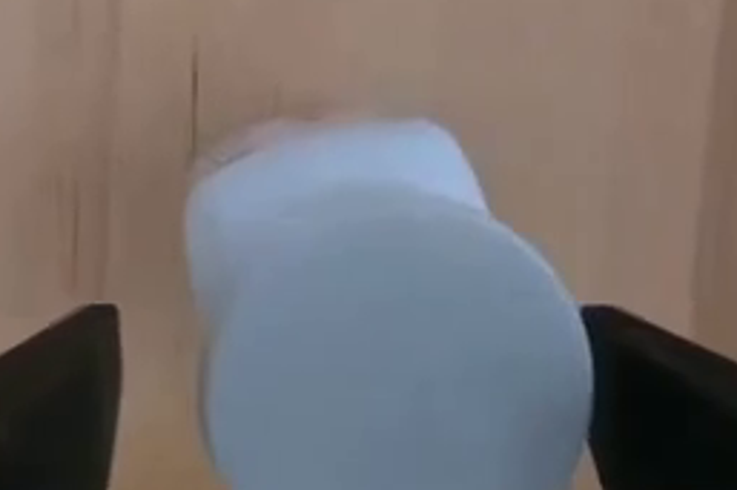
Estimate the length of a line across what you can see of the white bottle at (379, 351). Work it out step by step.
Physical size ≈ 3.8 cm
Edges: (206, 366), (583, 334)
Apparent size = √((583 - 206)² + (366 - 334)²) = 378 px
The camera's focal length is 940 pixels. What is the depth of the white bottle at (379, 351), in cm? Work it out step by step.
Depth = focal length × physical size / apparent size = 940 × 3.8 / 378 = 9.4 cm
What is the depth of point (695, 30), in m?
0.174
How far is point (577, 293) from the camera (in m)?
0.179
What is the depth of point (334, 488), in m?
0.093
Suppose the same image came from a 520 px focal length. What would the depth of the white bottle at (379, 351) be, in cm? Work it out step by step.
Depth = focal length × physical size / apparent size = 520 × 3.8 / 378 = 5.2 cm
